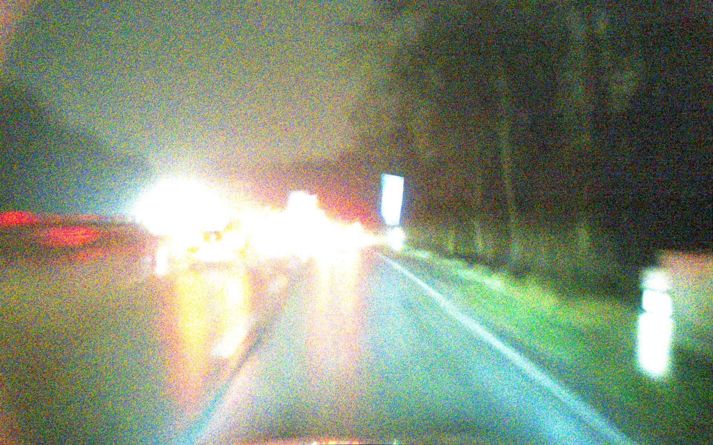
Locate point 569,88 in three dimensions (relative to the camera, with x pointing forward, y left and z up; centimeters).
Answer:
(2092, -722, 434)

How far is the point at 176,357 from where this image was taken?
6.18 m

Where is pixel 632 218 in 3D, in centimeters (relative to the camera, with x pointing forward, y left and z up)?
(2650, -1193, 1)

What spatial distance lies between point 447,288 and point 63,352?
7.95 metres

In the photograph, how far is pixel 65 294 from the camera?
36.4 feet

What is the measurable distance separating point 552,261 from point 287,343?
13.2 meters

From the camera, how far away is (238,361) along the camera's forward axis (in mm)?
6326

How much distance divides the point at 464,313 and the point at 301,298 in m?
3.13

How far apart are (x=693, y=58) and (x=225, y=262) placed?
12.1m

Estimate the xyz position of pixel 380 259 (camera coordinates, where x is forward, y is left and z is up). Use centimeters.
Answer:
(3306, -103, -215)

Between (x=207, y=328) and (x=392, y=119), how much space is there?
25.9 metres

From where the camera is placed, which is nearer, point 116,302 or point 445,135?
point 116,302

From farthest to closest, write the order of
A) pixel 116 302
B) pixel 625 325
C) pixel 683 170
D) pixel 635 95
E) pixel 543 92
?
pixel 635 95 > pixel 543 92 > pixel 683 170 > pixel 116 302 > pixel 625 325

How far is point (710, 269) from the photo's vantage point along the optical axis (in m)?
6.88

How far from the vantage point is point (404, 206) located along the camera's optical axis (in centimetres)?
3298

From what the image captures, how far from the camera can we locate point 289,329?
8.08 meters

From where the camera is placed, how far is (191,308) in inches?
370

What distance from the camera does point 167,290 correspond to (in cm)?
1165

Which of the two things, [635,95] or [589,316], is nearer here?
[589,316]

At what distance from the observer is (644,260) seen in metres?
5.97

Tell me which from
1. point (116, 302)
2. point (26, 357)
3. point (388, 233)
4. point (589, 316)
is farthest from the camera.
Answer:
point (388, 233)

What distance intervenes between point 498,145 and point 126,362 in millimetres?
23696

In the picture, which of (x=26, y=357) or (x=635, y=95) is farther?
(x=635, y=95)
